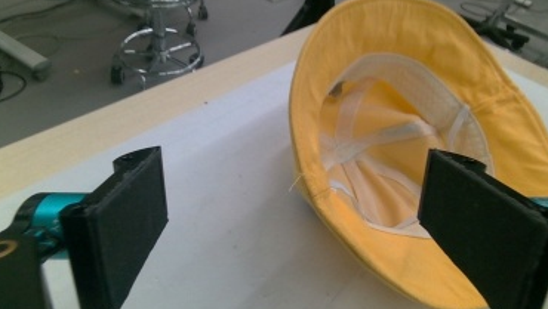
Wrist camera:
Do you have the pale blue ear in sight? nope
Find the yellow hat. Give the pixel, then the depth in millimeters. [422, 120], 285 millimeters
Find which of the point at [347, 253] and the point at [214, 17] lies farther from the camera. Tell me briefly. I'd go with the point at [214, 17].
